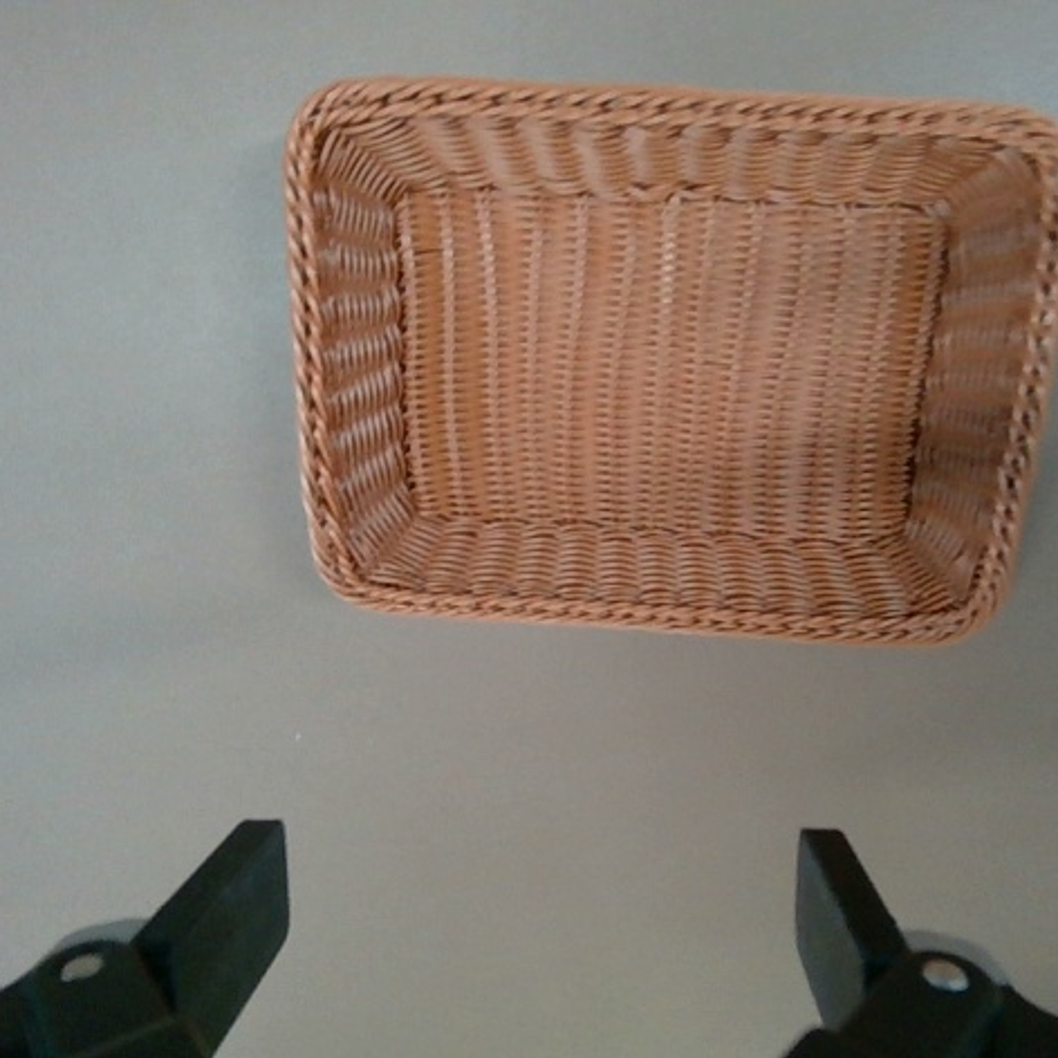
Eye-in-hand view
What does the deep orange wicker basket at (x=357, y=337) measure across? Give it in metres.

0.243 m.

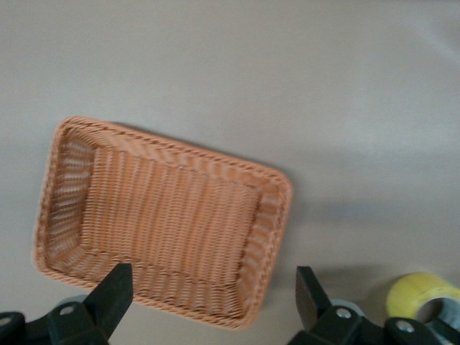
What does the basket at (x=68, y=152) measure across? Give it in metres.

0.245 m.

